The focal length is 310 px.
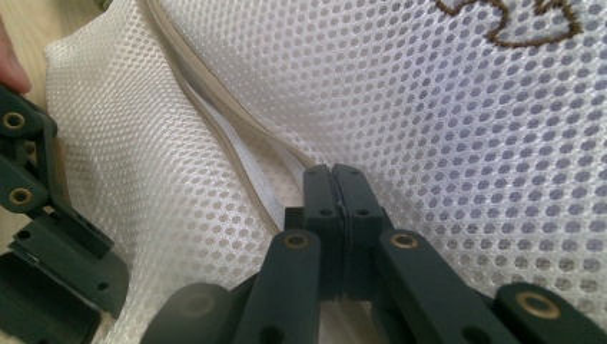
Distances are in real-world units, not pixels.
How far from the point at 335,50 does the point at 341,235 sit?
0.247 ft

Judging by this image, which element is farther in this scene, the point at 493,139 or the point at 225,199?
the point at 225,199

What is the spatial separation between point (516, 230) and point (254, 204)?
0.249 feet

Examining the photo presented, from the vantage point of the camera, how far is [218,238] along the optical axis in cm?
9.6

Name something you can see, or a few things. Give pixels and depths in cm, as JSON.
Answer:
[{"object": "zipper", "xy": [215, 122], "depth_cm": 14.2}]

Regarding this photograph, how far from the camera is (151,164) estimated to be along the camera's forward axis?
0.411 feet

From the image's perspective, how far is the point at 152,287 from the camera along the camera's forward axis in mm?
97

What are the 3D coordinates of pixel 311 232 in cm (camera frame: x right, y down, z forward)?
(0.2, 1.4, 7.3)

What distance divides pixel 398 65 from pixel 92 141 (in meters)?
0.149

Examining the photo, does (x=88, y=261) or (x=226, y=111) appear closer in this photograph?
(x=88, y=261)

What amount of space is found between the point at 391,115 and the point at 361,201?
0.032 metres

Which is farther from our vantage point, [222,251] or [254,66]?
[254,66]

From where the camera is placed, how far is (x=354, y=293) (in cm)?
7.9

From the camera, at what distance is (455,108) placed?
0.086 meters

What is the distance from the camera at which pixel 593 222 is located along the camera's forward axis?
0.229 feet

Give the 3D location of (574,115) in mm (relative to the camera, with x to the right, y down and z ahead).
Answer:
(65, -13, 74)

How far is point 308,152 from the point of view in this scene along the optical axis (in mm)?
121

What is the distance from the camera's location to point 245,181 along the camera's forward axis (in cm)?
11.4
